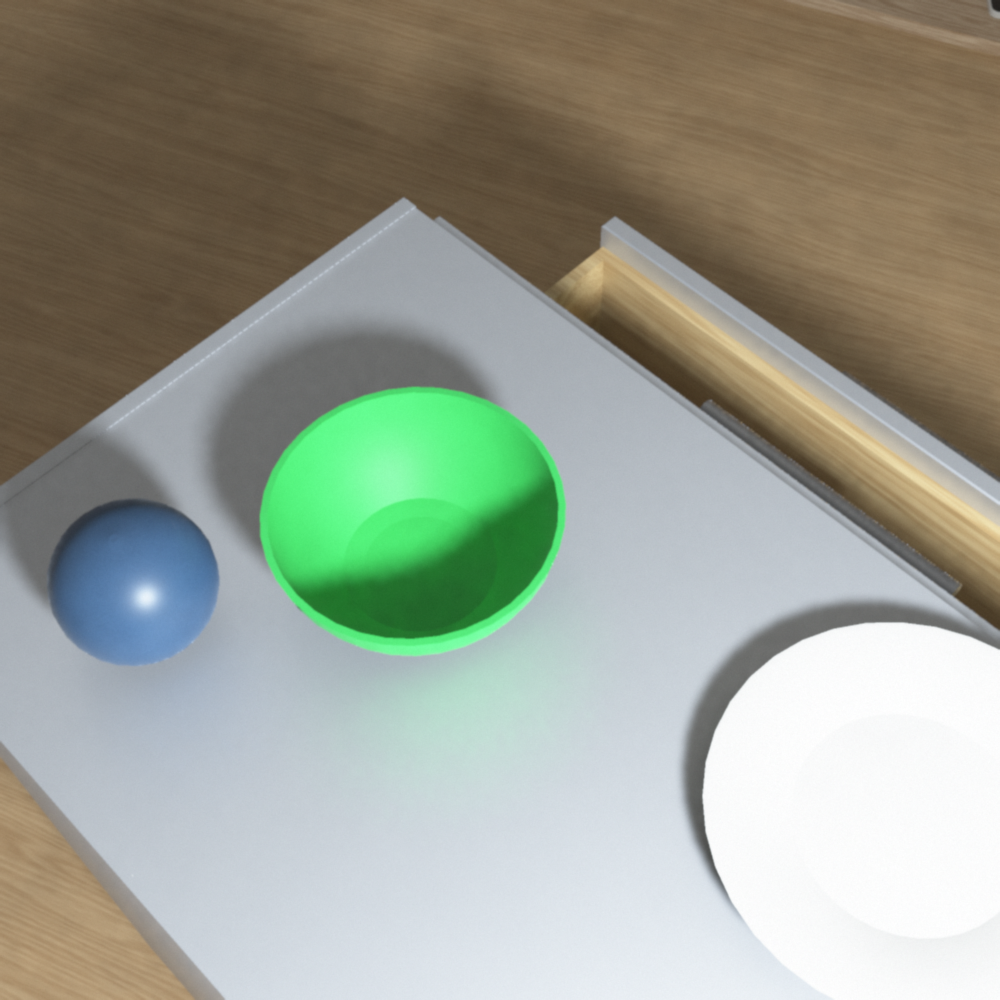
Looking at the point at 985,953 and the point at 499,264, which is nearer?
the point at 985,953

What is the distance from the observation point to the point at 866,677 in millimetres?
586

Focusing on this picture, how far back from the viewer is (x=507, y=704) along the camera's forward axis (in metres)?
0.594

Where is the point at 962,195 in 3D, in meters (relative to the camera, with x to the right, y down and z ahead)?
(0.468, -0.308, 1.476)

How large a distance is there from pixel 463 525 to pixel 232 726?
13.1cm

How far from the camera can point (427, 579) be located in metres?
0.622

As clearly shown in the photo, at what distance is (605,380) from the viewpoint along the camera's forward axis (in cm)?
68.3

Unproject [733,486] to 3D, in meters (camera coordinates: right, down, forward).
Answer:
(0.104, -0.006, 0.649)

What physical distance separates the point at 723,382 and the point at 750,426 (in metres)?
0.033

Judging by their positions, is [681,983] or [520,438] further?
[520,438]

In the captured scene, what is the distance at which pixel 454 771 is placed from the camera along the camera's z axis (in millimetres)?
579

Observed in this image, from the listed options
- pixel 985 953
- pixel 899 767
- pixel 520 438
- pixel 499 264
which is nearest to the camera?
pixel 985 953

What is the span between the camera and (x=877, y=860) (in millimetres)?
552

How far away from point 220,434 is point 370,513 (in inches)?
3.40

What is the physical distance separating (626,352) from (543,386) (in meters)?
0.280

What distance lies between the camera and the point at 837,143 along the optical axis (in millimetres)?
1519

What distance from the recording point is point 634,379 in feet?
2.241
